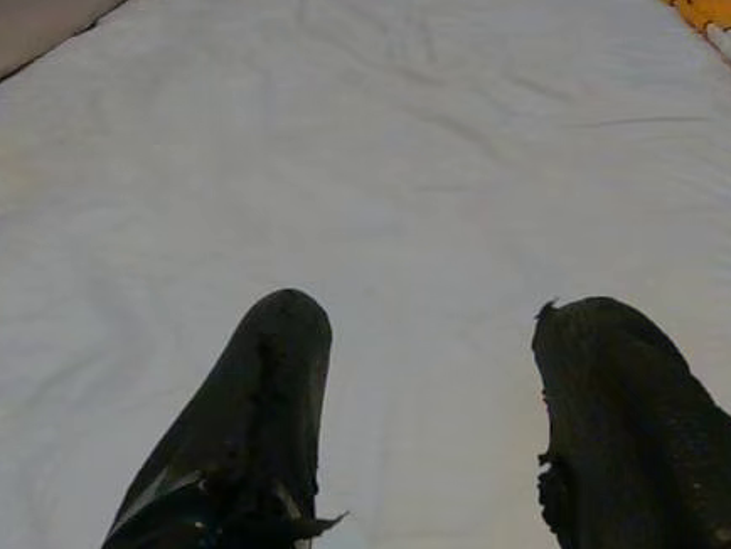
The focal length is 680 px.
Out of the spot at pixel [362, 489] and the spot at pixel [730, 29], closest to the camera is the spot at pixel [362, 489].
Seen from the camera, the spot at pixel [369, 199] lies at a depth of 0.49m.
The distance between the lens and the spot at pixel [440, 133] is 0.57m.
